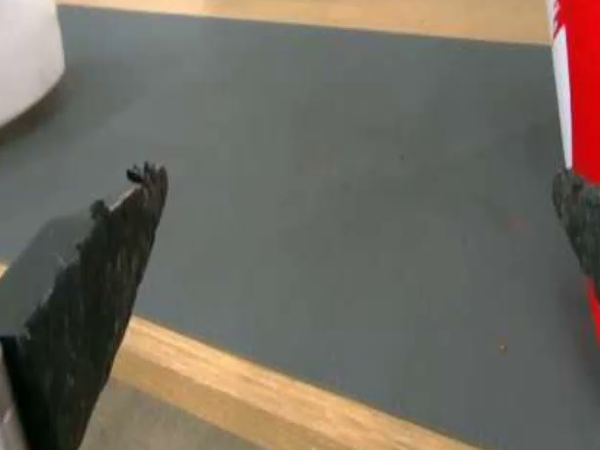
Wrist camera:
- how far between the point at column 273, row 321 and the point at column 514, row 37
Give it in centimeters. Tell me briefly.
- Around 41.7cm, point to point.
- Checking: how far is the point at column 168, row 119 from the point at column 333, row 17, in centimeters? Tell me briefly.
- roughly 27.3cm
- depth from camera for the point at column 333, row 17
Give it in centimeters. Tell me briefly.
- Looks like 60.7cm.
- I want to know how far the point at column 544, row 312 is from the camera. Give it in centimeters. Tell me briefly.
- I'd estimate 24.0cm.
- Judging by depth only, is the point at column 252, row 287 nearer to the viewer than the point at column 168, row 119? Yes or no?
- yes
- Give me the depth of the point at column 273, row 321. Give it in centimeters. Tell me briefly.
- Maybe 25.6cm.
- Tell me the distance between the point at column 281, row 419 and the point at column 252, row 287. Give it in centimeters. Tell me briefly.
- I'd say 6.8cm.
